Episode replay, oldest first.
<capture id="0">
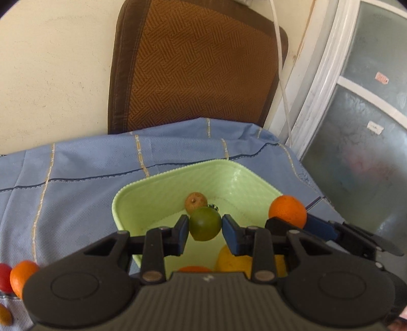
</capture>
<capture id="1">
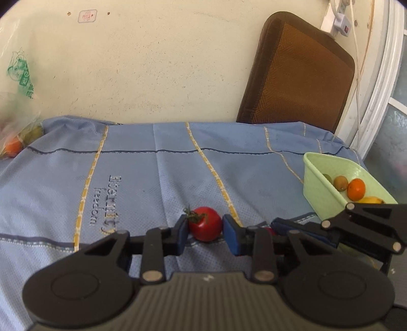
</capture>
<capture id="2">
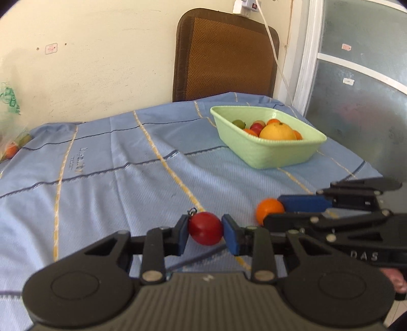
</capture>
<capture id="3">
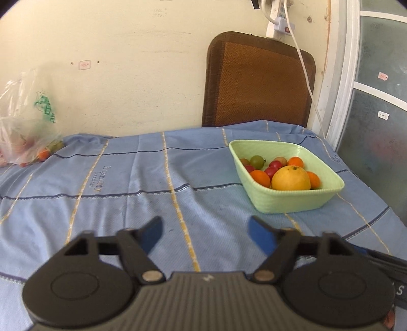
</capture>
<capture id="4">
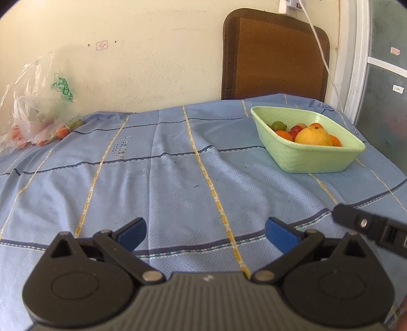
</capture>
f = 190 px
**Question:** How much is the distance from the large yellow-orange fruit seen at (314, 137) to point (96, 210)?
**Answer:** 30.1 centimetres

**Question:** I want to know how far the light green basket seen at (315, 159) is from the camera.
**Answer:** 22.8 centimetres

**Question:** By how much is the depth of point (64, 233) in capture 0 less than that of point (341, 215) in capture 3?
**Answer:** 11.2 centimetres

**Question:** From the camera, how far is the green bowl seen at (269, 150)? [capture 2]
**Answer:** 23.9 centimetres

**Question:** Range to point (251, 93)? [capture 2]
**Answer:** 59.0 centimetres

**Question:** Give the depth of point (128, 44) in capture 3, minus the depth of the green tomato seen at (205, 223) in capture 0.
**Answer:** 21.5 centimetres

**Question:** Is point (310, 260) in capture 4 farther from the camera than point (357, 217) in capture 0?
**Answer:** no

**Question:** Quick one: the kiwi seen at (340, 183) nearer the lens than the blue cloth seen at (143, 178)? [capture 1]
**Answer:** no

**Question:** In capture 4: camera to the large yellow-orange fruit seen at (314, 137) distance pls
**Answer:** 23.7 centimetres

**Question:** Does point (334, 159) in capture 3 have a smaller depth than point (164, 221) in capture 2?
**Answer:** no

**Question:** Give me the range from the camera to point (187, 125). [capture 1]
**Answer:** 35.9 centimetres

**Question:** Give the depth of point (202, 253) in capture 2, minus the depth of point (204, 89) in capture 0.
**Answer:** -18.2 centimetres

